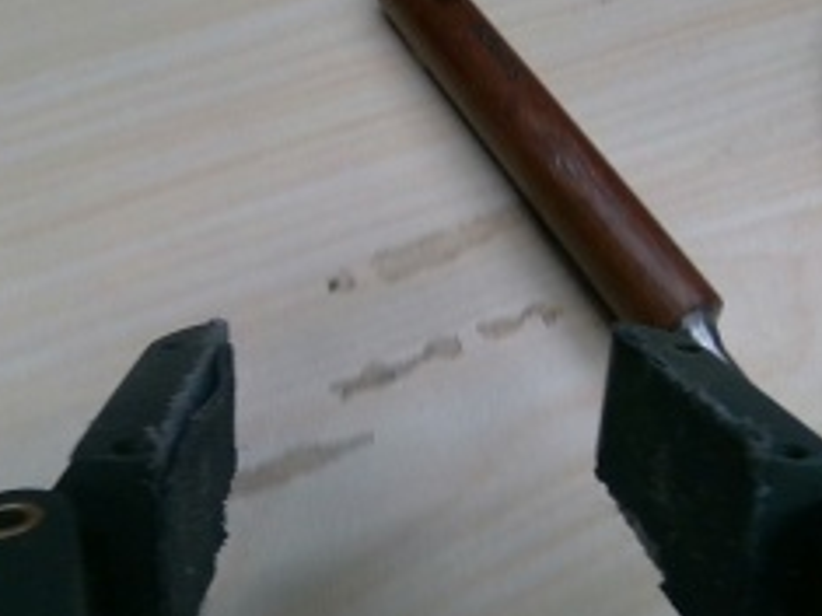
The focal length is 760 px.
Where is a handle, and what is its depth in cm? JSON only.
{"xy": [540, 138], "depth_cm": 16.8}
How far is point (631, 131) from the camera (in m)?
0.19
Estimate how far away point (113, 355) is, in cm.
16.6
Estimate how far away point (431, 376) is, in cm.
16.0
